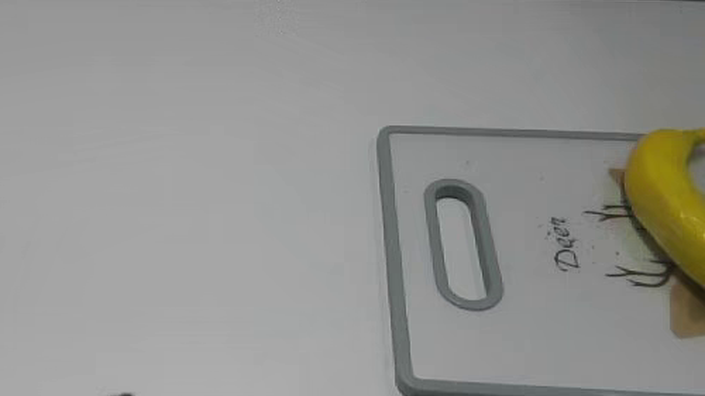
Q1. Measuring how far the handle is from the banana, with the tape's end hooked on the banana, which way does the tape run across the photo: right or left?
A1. left

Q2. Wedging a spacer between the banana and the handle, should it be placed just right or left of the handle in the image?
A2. right

